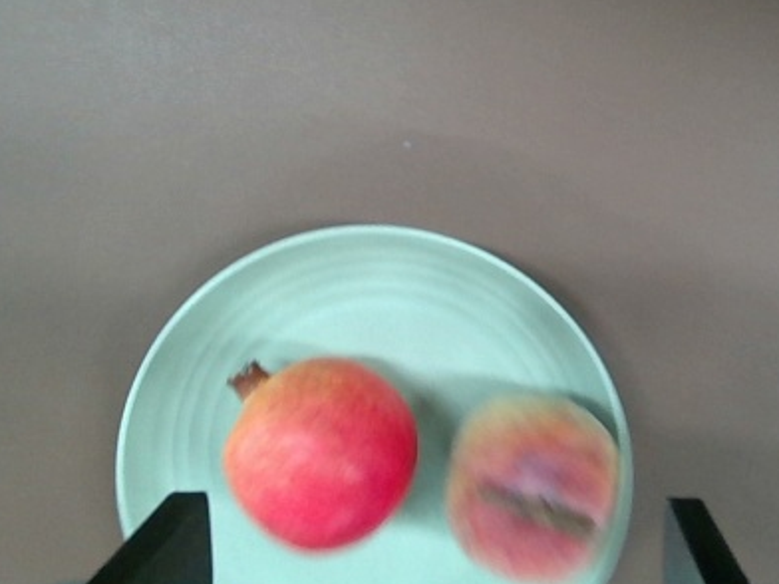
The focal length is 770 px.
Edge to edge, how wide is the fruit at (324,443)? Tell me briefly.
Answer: Around 3.0 in across.
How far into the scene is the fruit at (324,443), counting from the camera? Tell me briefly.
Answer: It's 11.5 in away.
